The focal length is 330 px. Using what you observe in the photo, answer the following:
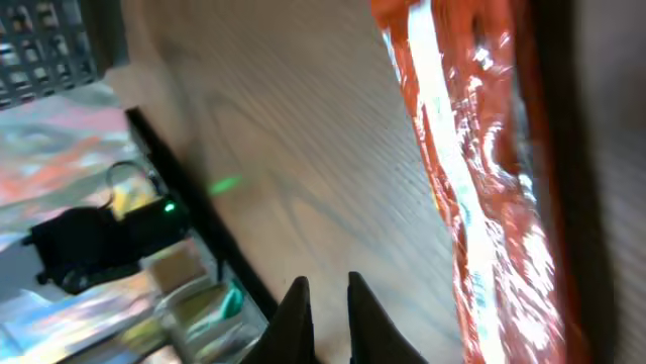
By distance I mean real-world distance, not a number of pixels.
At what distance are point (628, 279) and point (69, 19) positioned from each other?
0.49m

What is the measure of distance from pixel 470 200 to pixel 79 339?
1823 mm

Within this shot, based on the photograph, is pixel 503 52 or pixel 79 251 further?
pixel 79 251

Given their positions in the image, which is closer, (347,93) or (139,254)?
(347,93)

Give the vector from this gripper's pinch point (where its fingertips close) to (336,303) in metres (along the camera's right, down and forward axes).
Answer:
(0.013, 0.061, 0.160)

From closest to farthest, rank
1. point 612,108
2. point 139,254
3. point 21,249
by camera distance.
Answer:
1. point 612,108
2. point 21,249
3. point 139,254

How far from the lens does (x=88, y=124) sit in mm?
876

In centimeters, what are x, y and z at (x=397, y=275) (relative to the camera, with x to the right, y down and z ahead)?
(4.4, 5.4, 18.6)

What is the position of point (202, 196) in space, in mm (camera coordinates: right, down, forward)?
(-150, 20, 417)

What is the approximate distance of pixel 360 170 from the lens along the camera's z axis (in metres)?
0.18

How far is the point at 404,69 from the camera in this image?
0.12 metres

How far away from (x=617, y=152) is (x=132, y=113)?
56.5cm

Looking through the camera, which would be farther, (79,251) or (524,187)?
(79,251)

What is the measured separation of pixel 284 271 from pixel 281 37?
0.21 metres

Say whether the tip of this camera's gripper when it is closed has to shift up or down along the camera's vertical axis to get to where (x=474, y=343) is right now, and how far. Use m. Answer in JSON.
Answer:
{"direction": "down", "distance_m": 0.032}

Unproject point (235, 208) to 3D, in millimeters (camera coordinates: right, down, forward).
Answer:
(-88, 29, 342)

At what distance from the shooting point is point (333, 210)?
20.9cm

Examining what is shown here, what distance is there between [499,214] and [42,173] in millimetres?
1128

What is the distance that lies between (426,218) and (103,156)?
3.531 feet

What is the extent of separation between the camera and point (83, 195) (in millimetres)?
1018

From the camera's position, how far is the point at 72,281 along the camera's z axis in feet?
1.12

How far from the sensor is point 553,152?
10.3cm

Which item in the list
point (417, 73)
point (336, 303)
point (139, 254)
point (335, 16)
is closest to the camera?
point (417, 73)

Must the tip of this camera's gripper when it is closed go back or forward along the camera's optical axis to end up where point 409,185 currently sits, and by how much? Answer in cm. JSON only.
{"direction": "forward", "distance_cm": 5.9}

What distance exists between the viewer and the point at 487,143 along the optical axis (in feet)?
0.33

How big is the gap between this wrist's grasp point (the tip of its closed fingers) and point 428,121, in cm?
7.1

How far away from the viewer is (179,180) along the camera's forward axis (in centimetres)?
43.7
